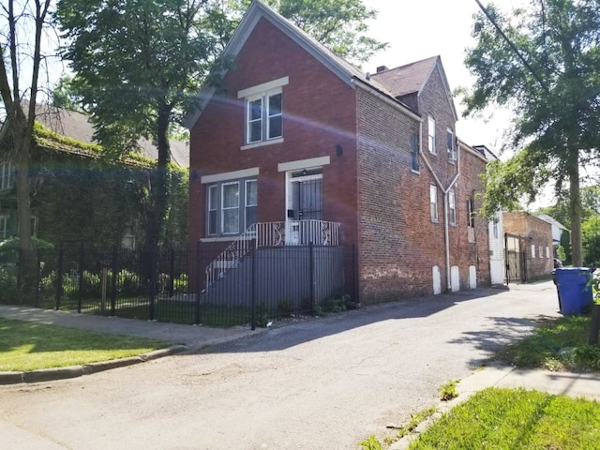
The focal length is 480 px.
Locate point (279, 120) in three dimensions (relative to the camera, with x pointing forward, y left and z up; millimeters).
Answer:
(17688, 743, 3855)

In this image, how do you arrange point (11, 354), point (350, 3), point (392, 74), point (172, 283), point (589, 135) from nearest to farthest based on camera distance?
point (11, 354)
point (589, 135)
point (172, 283)
point (392, 74)
point (350, 3)

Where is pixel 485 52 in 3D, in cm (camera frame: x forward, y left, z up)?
(1530, -591, 549)

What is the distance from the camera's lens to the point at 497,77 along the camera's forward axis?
15195 mm

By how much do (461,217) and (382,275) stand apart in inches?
367

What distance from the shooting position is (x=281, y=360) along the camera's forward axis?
7.93 m

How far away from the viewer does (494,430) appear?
14.3ft

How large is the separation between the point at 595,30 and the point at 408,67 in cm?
978

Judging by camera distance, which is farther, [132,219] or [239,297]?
[132,219]

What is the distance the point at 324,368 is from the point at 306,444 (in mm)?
2858

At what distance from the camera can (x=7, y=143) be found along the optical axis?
24016 millimetres

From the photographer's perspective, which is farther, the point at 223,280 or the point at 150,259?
the point at 223,280

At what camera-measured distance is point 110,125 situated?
19.2 m

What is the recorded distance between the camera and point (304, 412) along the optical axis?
17.5 feet

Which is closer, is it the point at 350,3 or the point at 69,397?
the point at 69,397

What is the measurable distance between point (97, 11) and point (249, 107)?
20.7 feet

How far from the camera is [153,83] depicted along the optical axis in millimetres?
18109

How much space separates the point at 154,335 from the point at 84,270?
24.9 ft

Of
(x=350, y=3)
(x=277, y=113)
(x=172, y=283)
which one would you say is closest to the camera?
(x=172, y=283)

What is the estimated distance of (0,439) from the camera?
15.6 feet

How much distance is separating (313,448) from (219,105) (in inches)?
668

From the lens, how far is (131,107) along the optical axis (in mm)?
17375

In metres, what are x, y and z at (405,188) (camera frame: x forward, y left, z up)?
(18.09, -3.98, 1.36)
